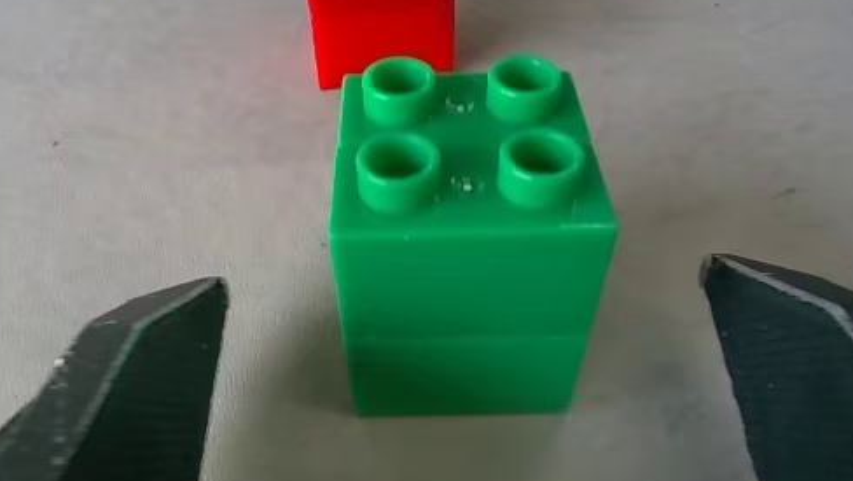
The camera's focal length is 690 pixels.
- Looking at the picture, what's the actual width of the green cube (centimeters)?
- 3 centimeters
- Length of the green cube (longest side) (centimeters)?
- 5 centimeters
